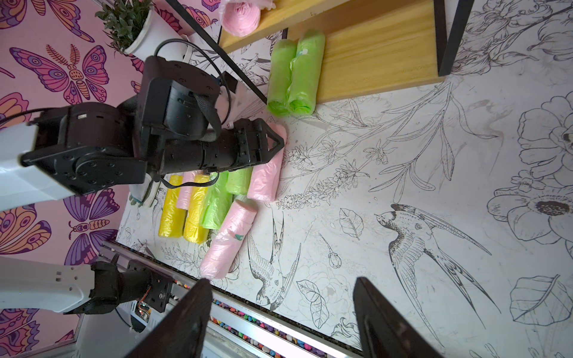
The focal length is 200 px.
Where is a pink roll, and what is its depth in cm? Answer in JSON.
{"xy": [225, 244], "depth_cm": 36.6}
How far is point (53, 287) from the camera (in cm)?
33.3
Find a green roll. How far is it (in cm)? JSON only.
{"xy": [305, 65], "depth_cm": 35.3}
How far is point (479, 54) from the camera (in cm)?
28.1
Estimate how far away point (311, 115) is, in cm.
39.3
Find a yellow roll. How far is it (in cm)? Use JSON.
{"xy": [172, 221], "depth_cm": 47.1}
